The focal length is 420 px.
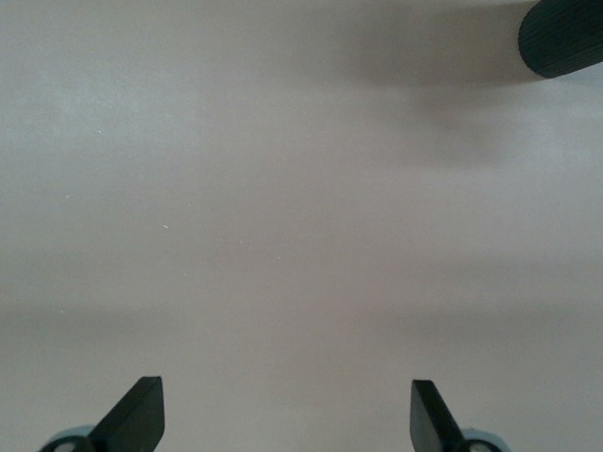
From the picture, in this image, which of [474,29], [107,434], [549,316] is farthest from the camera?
[549,316]

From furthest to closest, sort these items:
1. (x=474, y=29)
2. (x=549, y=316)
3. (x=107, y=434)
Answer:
(x=549, y=316), (x=474, y=29), (x=107, y=434)

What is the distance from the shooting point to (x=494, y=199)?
550 millimetres

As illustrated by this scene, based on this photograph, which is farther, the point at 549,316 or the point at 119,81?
the point at 549,316

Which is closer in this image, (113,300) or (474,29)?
(474,29)

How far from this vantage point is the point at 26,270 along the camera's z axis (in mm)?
576

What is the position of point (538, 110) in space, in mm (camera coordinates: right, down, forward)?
(305, -149, 532)

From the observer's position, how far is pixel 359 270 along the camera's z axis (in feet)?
1.864

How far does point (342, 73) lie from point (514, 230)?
1.009 feet

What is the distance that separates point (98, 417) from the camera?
608 millimetres

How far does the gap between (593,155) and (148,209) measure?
0.590m

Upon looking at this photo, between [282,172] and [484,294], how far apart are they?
1.059 ft

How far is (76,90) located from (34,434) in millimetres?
488

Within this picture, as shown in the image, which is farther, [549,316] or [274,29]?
[549,316]

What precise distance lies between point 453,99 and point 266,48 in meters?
0.243

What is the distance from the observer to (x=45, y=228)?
0.566 metres

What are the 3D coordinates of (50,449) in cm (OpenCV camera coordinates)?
(-7.3, 6.5, 12.4)

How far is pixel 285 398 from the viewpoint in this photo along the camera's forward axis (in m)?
0.599

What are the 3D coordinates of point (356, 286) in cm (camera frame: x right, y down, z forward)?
(7.5, 8.3, 57.2)

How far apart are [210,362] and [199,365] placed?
1.8 cm

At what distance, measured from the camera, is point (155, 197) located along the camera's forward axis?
558 mm

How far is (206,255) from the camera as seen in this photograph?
56.9cm

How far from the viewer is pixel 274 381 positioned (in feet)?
1.952
